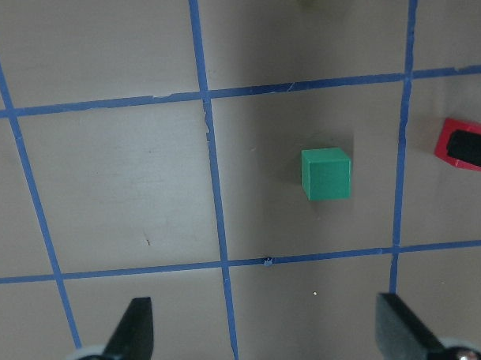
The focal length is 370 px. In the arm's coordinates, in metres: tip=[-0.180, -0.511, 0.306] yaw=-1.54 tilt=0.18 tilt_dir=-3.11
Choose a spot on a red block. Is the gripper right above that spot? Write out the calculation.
Red block: pixel (452, 125)
Spot straight below the gripper: (243, 144)
Error right in the picture: about 0.254 m
Error up in the picture: about 0.020 m
Picture right, in the arm's axes = (cos(yaw), sin(yaw)) = (cos(-1.54), sin(-1.54)) = (0.031, -1.000)
Picture up, in the arm's axes = (-sin(yaw), cos(yaw)) = (1.000, 0.031)
Move = error right * picture right + error up * picture up = 0.254 * (0.031, -1.000) + 0.020 * (1.000, 0.031) = (0.028, -0.253) m
Target = tip + move = (-0.180, -0.511) + (0.028, -0.253) = (-0.152, -0.764) m
Length of the move = sqrt(0.028^2 + (-0.253)^2) = 0.255 m
Lined up (within 0.02 m)? 0.255 >= 0.02, so no
